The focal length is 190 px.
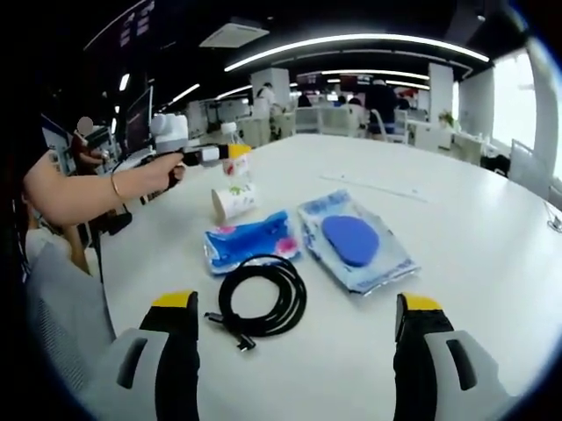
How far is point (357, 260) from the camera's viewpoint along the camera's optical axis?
0.23 meters

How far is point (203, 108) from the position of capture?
4.41 m

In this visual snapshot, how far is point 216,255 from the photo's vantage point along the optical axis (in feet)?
0.81

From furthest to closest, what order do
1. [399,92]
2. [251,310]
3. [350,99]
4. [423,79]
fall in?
1. [399,92]
2. [423,79]
3. [350,99]
4. [251,310]

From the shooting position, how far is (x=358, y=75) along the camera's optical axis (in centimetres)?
244.4

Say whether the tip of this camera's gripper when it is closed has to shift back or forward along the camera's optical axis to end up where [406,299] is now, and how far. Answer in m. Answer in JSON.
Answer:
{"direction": "back", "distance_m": 0.045}

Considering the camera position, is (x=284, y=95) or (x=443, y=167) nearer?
(x=443, y=167)

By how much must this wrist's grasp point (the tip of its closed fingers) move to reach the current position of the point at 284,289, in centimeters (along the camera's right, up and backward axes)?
(-2.1, -3.5, -7.9)

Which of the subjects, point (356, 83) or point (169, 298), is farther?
point (356, 83)

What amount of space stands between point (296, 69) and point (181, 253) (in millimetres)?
6479

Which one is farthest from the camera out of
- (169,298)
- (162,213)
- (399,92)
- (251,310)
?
(399,92)

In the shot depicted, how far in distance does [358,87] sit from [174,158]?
333.7 centimetres

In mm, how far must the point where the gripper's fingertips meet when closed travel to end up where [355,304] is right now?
97

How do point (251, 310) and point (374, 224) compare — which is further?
point (374, 224)

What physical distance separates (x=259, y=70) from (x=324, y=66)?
2.04m

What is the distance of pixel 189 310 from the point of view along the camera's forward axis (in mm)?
74

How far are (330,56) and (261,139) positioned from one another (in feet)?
11.98

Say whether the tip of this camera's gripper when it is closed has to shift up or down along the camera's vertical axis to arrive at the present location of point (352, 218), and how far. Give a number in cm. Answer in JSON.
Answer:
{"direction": "up", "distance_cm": 4.6}

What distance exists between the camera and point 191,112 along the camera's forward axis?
169.02 inches

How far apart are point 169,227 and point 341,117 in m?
2.61

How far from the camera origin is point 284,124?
328.8 cm

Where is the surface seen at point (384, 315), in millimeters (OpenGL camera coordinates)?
(102, -114, -167)

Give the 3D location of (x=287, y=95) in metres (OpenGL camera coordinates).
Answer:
(-0.162, 3.690, -4.944)

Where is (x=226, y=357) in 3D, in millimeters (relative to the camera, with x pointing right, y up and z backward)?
(-69, -150, -141)

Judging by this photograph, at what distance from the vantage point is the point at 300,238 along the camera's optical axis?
28.3cm

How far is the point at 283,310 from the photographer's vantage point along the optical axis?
180mm

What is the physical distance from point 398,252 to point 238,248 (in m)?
0.23
